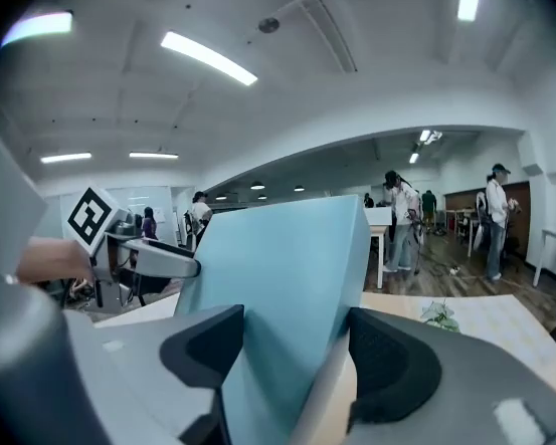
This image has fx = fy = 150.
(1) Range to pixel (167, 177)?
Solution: 424.8 centimeters
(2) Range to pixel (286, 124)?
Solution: 268.7 centimeters
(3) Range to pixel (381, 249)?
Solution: 150.4 centimeters
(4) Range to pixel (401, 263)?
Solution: 189.4 centimeters
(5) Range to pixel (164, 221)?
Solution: 426.7 centimeters
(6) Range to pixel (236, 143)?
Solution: 362.6 centimeters
